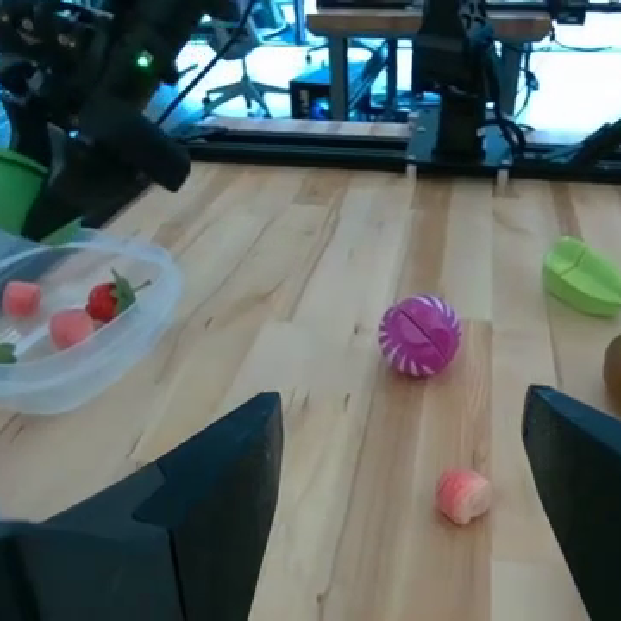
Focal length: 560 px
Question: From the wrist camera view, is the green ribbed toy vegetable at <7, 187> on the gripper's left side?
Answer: Yes

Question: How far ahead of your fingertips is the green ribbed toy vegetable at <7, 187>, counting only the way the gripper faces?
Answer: ~10.0 inches

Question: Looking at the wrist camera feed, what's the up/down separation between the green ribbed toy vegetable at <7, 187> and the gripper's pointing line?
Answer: Up by 0.5 inches

